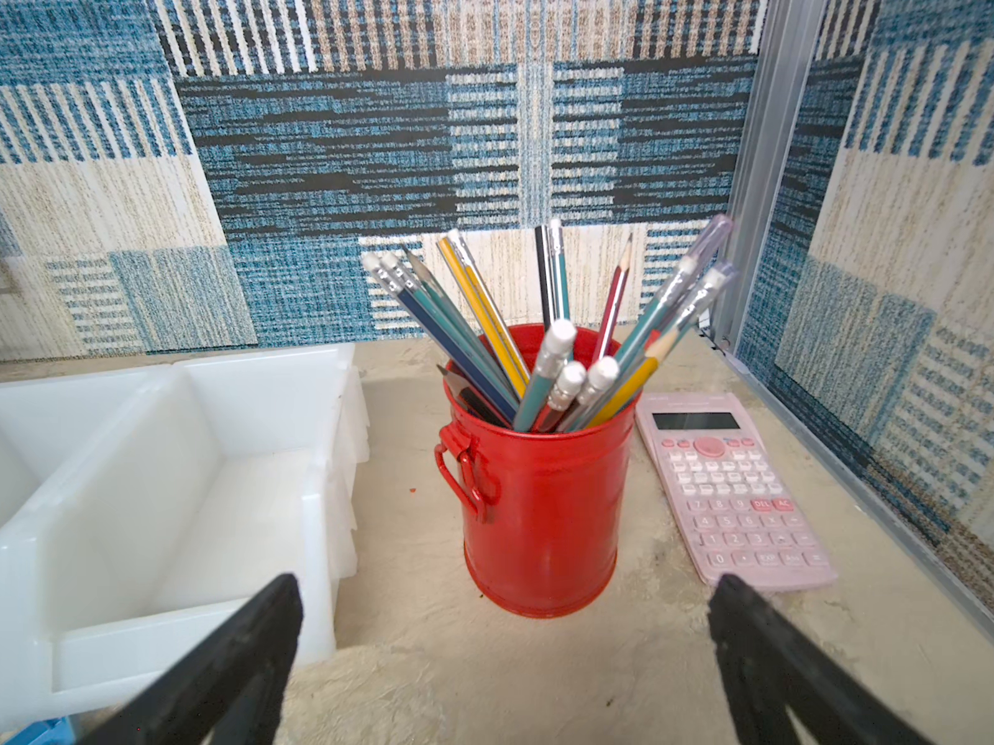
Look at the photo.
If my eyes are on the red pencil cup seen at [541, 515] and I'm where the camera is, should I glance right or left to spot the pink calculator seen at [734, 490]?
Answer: Right
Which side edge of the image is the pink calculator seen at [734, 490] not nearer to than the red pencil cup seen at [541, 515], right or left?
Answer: Left
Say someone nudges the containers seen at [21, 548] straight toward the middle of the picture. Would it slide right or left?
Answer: Right
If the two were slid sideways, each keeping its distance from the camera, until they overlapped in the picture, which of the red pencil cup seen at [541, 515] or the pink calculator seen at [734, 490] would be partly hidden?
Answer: The pink calculator
